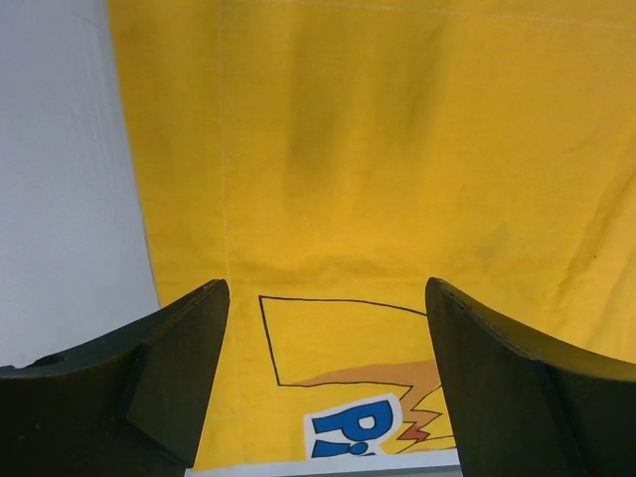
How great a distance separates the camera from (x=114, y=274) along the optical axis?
221 mm

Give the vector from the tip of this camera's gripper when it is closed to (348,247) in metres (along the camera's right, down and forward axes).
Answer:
(0.014, -0.014, 0.080)

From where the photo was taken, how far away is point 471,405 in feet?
0.331

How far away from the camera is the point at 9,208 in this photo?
0.638 ft

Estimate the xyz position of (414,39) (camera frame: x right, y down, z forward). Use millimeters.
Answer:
(42, -90, 174)

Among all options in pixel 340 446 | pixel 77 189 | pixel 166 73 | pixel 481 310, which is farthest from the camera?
pixel 340 446

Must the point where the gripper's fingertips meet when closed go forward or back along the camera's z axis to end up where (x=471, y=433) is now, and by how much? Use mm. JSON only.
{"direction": "back", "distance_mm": 48}

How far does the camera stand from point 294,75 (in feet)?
0.579

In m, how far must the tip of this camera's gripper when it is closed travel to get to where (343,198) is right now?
0.076

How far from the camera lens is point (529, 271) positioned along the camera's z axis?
0.838ft

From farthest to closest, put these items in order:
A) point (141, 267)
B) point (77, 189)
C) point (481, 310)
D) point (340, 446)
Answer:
point (340, 446) → point (141, 267) → point (77, 189) → point (481, 310)

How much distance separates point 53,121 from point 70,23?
44mm

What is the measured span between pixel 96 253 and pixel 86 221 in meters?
0.021

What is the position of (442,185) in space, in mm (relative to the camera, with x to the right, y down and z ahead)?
(66, -30, 215)

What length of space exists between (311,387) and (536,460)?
235 millimetres

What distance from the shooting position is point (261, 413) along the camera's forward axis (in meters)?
0.302

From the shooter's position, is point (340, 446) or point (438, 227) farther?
point (340, 446)

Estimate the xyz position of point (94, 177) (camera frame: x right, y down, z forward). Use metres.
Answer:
(-0.113, -0.031, 0.191)

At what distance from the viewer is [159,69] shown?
0.554 ft

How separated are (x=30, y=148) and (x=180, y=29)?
92mm

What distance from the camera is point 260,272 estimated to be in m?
0.231

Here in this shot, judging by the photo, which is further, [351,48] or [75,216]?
[75,216]

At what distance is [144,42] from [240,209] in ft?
0.286

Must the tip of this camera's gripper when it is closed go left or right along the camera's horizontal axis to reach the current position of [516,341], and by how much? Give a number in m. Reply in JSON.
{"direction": "right", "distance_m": 0.042}

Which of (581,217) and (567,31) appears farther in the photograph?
(581,217)

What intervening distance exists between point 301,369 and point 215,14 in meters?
0.224

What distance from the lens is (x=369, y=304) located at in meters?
0.254
